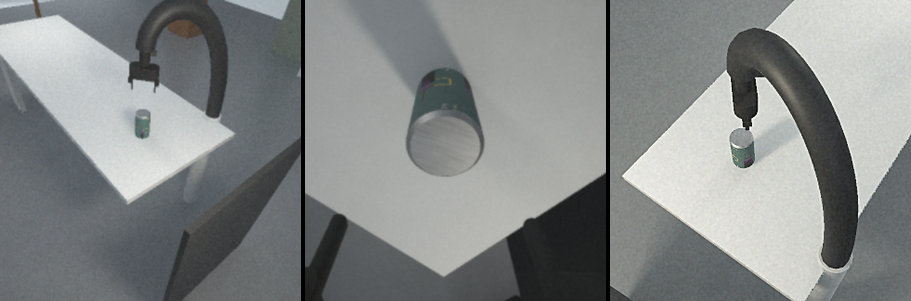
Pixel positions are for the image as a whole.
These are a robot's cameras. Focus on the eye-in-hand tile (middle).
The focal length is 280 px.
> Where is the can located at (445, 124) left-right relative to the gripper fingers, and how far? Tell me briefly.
It's 0.6 centimeters right.
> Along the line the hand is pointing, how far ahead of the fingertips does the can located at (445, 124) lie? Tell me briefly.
That'd be 9.5 centimeters.
